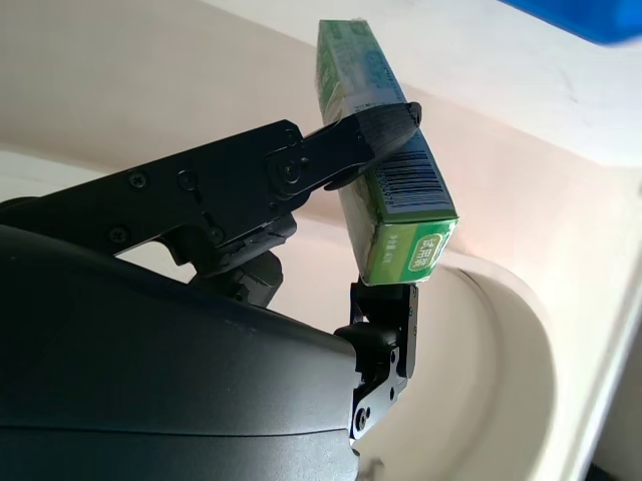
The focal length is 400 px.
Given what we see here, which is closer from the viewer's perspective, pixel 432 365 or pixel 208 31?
pixel 208 31

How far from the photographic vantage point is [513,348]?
3.715 feet

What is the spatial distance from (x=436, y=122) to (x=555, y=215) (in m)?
0.443

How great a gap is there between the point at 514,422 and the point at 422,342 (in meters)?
0.335

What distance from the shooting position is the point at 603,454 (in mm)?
1166

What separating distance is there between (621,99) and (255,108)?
0.612 meters

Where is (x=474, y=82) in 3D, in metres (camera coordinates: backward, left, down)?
(-0.531, -0.197, -0.215)

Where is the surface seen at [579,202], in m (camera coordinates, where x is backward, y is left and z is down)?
(-1.108, -0.708, -0.109)

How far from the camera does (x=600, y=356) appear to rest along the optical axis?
1150 millimetres

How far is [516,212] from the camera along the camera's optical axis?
3.544 feet

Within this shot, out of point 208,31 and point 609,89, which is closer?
point 609,89

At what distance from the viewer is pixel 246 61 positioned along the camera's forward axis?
0.771m

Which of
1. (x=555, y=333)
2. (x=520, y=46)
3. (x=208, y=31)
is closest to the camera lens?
(x=520, y=46)

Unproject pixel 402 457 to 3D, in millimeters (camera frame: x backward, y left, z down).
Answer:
(-1198, -225, 662)

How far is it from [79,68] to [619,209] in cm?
137.7

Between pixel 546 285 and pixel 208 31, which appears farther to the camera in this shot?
pixel 546 285

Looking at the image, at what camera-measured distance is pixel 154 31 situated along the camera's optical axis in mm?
719

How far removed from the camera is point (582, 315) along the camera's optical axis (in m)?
1.138

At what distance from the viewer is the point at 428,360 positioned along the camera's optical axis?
1.165m

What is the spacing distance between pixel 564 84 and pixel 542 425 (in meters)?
0.920

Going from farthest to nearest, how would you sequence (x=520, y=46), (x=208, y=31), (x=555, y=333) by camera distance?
(x=555, y=333) → (x=208, y=31) → (x=520, y=46)

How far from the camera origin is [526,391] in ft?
3.558

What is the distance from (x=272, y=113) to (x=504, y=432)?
1.073 m
